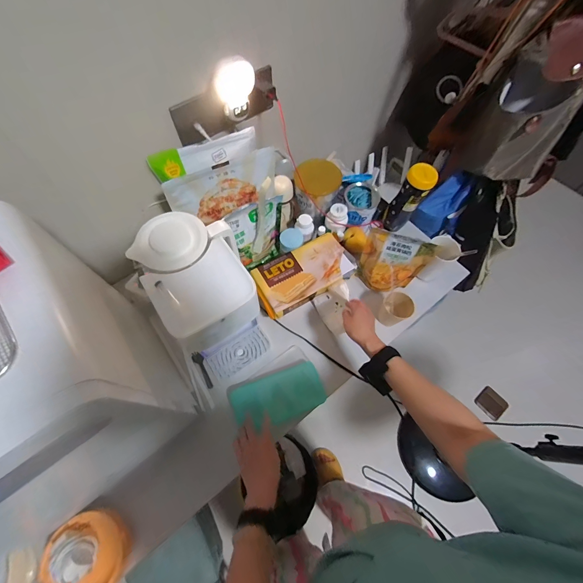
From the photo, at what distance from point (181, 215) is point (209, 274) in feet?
0.468

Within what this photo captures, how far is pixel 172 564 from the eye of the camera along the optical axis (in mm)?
849

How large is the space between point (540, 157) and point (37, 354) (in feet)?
3.700

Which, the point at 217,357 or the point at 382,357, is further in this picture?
the point at 217,357

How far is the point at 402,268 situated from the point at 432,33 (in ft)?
2.232

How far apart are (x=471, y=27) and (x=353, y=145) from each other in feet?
1.381

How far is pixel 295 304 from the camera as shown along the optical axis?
0.737 meters

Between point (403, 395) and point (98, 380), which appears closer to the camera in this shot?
point (98, 380)

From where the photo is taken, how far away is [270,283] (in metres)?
0.730

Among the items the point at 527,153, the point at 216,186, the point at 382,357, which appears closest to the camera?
the point at 382,357

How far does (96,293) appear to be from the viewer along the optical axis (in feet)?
1.533

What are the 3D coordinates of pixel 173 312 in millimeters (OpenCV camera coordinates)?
(-184, 33, 439)

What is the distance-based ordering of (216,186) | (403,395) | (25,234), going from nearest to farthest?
(25,234) → (403,395) → (216,186)

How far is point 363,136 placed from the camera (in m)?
1.050

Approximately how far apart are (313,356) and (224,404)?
0.783 ft

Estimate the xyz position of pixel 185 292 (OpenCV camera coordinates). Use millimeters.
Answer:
(-173, 1, 460)

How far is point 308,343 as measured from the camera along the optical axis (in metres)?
0.717

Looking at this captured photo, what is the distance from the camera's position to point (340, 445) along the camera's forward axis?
1.210 m

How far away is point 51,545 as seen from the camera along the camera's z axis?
0.485 metres

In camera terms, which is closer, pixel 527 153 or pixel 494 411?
pixel 527 153

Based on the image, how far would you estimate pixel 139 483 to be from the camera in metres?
0.596

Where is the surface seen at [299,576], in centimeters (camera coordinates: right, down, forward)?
(1.7, 59.7, 58.7)

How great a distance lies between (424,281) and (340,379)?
379 millimetres
